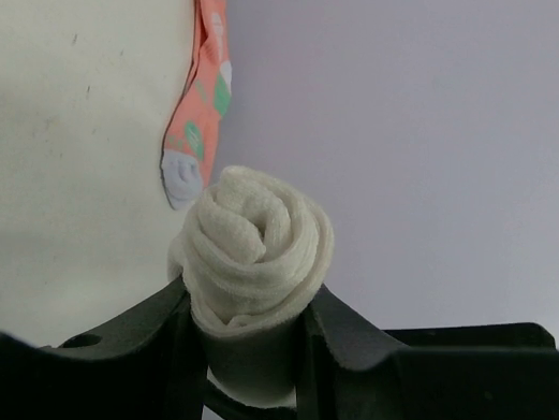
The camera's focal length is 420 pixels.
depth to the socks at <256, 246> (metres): 0.095
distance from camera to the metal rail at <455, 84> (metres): No metal rail visible
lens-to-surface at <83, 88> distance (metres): 0.301
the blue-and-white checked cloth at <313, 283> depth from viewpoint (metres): No blue-and-white checked cloth in this image
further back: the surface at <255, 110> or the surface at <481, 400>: surface at <255, 110>
